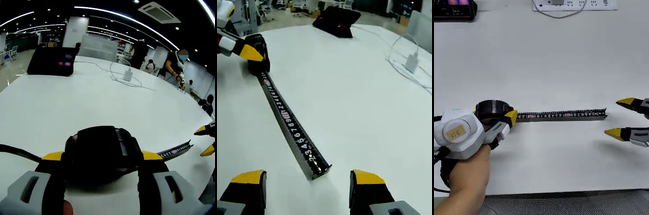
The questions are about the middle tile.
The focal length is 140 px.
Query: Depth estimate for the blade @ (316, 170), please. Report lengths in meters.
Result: 0.150 meters
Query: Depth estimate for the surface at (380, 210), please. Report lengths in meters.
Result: 0.054 meters
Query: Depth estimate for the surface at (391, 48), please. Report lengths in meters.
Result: 0.534 meters
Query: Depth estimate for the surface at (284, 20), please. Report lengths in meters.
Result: 3.062 meters
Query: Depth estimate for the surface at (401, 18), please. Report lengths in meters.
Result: 4.101 meters
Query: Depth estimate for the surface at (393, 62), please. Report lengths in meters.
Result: 0.425 meters
